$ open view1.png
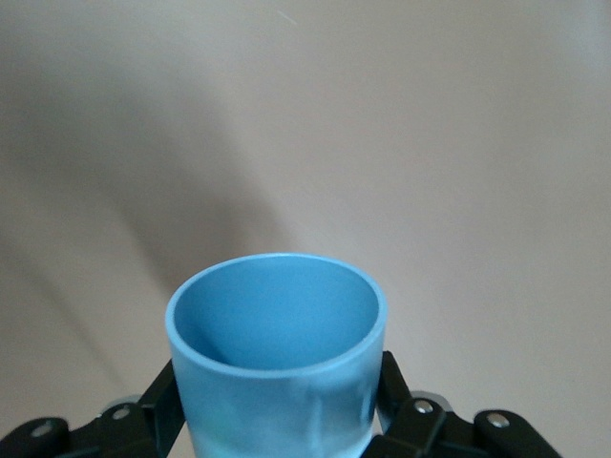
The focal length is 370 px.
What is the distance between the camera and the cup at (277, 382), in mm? The cup at (277, 382) appears at a camera distance of 99 mm.
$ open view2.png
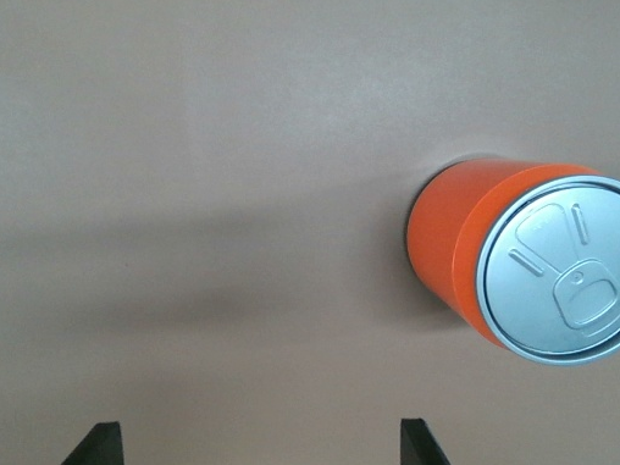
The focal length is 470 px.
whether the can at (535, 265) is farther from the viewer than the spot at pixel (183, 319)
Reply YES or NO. NO.
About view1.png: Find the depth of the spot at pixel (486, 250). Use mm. Relative to the camera, the spot at pixel (486, 250) sits at a depth of 303 mm.
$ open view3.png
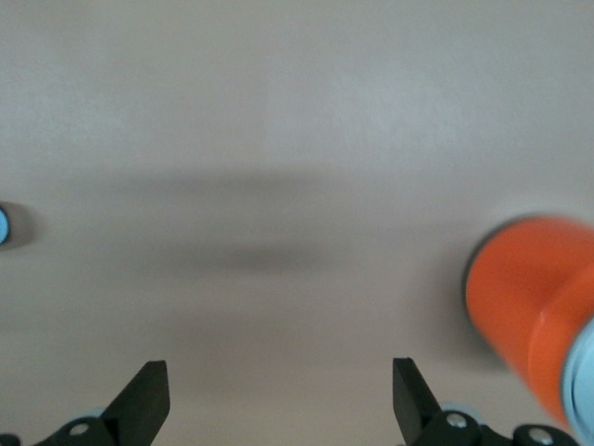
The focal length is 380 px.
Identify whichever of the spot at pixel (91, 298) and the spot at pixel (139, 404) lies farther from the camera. Between the spot at pixel (91, 298) and the spot at pixel (139, 404), the more distant from the lens is the spot at pixel (91, 298).
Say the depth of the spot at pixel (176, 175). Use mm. The distance from the camera to the spot at pixel (176, 175) is 488 mm.
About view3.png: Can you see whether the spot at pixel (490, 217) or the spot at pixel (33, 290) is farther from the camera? Ranking the spot at pixel (490, 217) and the spot at pixel (33, 290) by depth, the farther comes out as the spot at pixel (33, 290).
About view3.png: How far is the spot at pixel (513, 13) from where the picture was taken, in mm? Relative to the camera, the spot at pixel (513, 13) sits at a depth of 411 mm.
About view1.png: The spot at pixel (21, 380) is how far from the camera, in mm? Looking through the camera, the spot at pixel (21, 380) is about 260 mm away.
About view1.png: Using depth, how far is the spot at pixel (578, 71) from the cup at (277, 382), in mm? As the crow flies, the spot at pixel (578, 71) to the cup at (277, 382) is 345 mm.
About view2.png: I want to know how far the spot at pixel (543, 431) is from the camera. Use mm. The camera depth at the spot at pixel (543, 431) is 651 mm.
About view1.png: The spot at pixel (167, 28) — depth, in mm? The depth of the spot at pixel (167, 28) is 248 mm.
